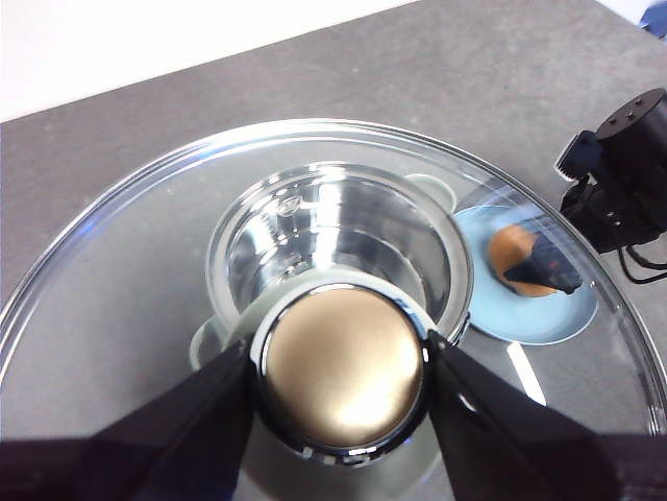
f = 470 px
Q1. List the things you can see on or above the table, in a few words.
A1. Clear lid with tan knob, metal pot, plate, round orange-brown item, black gripper parts

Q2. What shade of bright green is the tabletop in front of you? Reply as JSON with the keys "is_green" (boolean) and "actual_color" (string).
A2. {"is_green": false, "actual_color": "grey"}

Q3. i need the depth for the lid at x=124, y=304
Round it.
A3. 54 centimetres

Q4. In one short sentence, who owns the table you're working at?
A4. I can't tell from the image who owns it.

